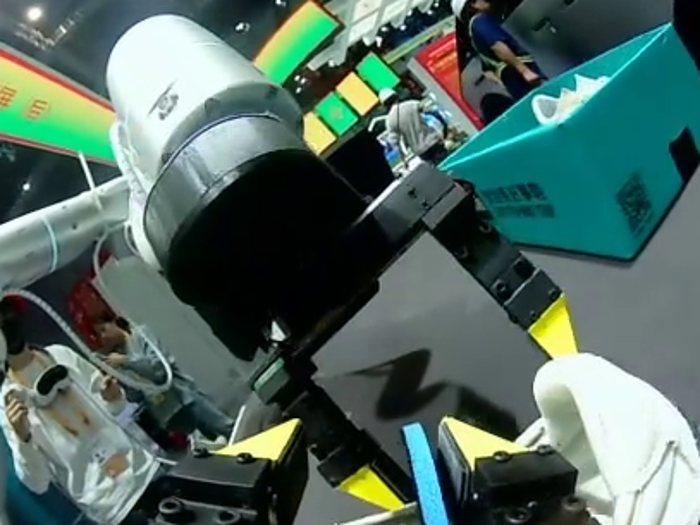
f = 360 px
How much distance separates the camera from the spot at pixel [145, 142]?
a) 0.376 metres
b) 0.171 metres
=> b
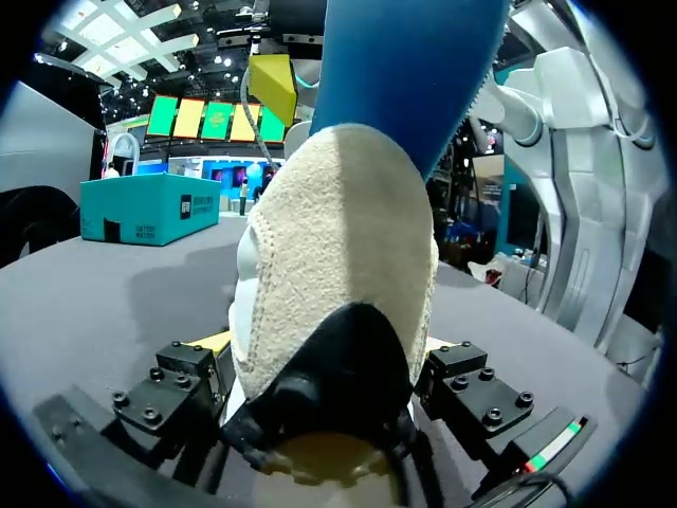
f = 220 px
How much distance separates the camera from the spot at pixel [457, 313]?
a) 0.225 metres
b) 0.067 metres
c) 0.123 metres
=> a
